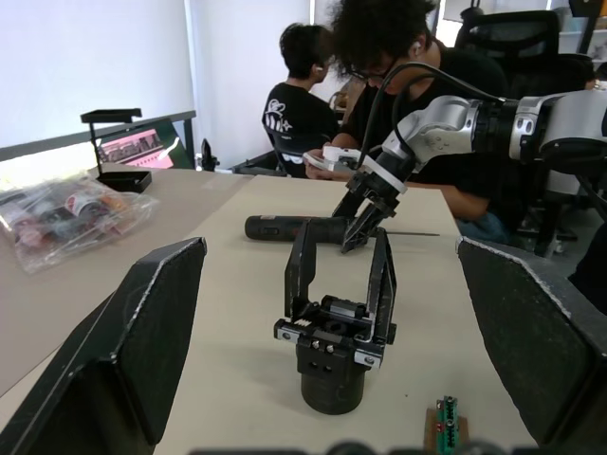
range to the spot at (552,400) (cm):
6.7
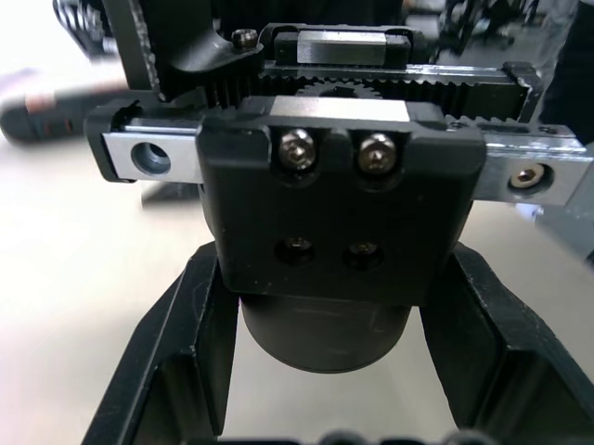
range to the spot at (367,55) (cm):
7.2
